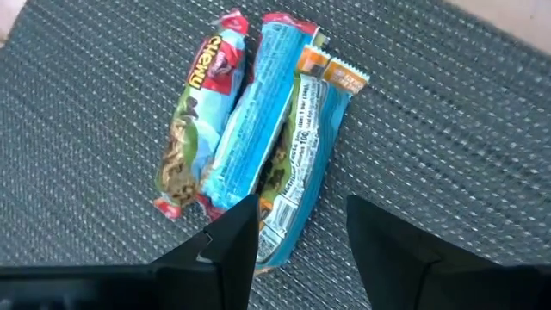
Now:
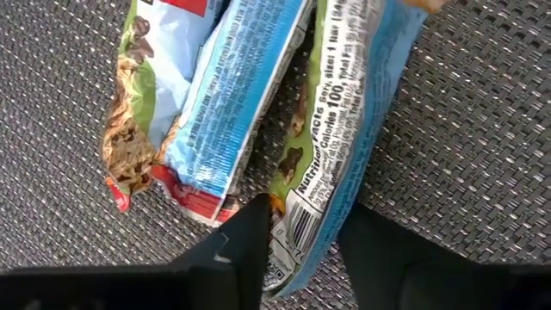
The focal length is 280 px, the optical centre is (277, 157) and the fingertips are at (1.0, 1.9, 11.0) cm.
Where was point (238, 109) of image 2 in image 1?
[250, 157]
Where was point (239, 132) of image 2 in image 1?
[252, 171]
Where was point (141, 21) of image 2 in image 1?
[192, 99]
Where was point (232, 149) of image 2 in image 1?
[247, 182]
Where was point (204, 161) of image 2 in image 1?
[229, 190]
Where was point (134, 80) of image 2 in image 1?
[184, 134]
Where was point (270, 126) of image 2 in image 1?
[267, 165]
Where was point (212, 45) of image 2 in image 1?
[236, 115]
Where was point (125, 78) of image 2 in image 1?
[178, 132]
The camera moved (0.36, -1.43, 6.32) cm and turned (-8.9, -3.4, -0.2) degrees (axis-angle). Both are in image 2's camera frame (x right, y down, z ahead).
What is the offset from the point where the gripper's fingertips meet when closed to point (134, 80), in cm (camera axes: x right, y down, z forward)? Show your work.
Match in image 1: (184, 134)
Lens distortion: small
Without the rotation = (184, 134) rotated by (8.9, 3.4, 0.2) degrees = (200, 90)
Parallax in x = 200 - 134 = 66 px
Pixels from centre = 200 - 277 = -77 px
Depth = (focal length * move right - pixels from centre * move ahead) / parallax = (280 * 0.36 - (-77) * 6.32) / 66 = (100.8 - (-486.64)) / 66 = 587.44 / 66 = 8.9 cm
Right of the camera = (x - centre x) * depth / focal length = (134 - 277) * 8.9 / 280 = -4.5 cm
Down from the camera = (y - centre y) * depth / focal length = (80 - 157) * 8.9 / 280 = -2.4 cm
Offset = (right, down, depth) - fingertips = (-4.5, -2.4, 8.9) - (1.0, 1.9, 11.0) = (-5.5, -4.3, -2.1) cm
Between the fingers? no
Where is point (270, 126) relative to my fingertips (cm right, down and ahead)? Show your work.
Match in image 1: (267, 165)
Lens distortion: small, but the parallax is too slight for a reliable depth
Estimated depth ≈ 10.7 cm
Right of the camera = (x - centre x) * depth / focal length = (270 - 277) * 10.7 / 280 = -0.3 cm
Down from the camera = (y - centre y) * depth / focal length = (126 - 157) * 10.7 / 280 = -1.2 cm
Offset = (right, down, depth) - fingertips = (-0.3, -1.2, 10.7) - (1.0, 1.9, 11.0) = (-1.3, -3.1, -0.3) cm
Between the fingers? no
